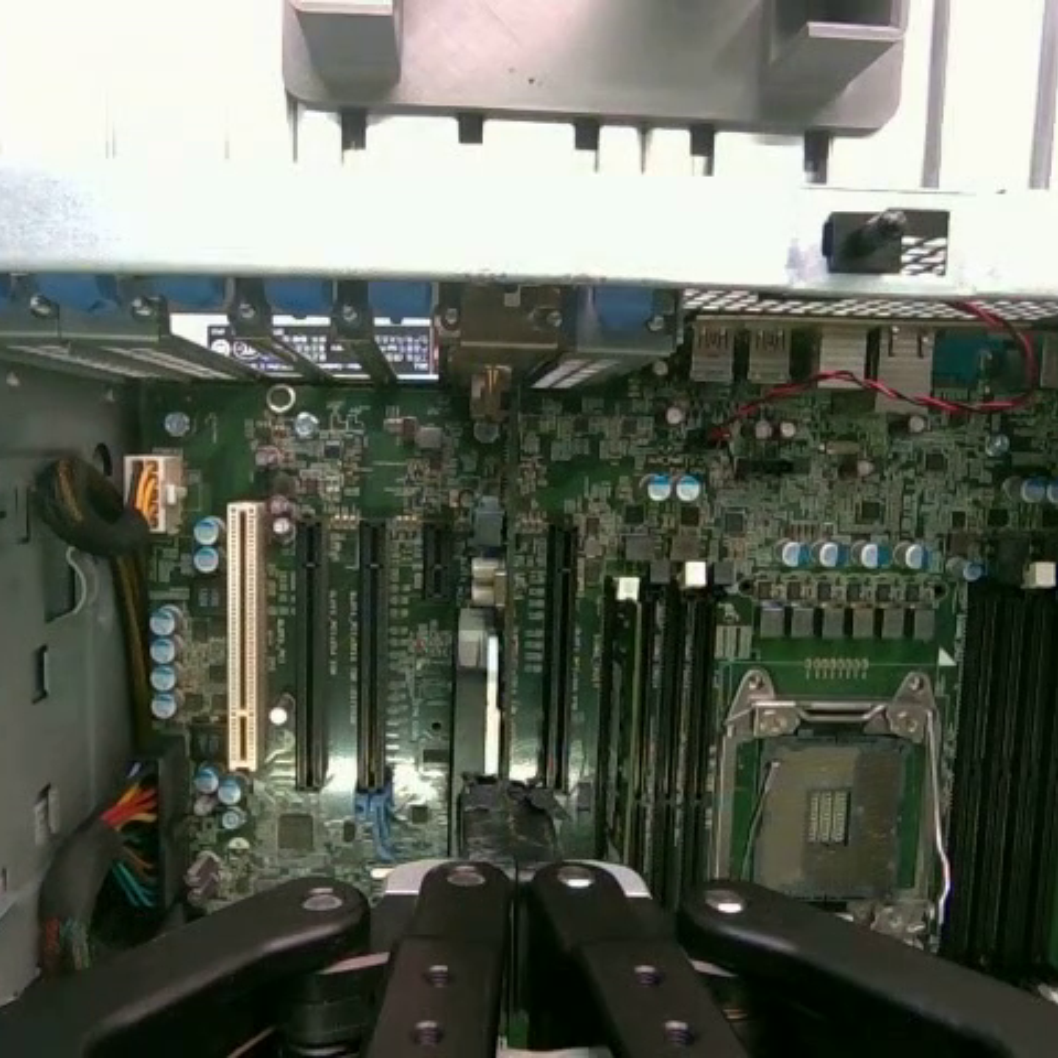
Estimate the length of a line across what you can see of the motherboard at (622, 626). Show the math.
True span: about 29.1 cm
Endpoints: (153, 602), (1020, 647)
Span in the image = sqrt((1020 - 153)^2 + (647 - 602)^2) = 868 px
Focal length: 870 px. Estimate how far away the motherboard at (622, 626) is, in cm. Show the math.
Depth = focal length * true span / span in the image = 870 * 29.1 / 868 = 29.2 cm
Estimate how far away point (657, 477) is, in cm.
27.8
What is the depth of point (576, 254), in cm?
13.2
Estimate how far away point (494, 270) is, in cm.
13.2
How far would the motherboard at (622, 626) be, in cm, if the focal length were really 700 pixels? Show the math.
Depth = focal length * true span / span in the image = 700 * 29.1 / 868 = 23.5 cm
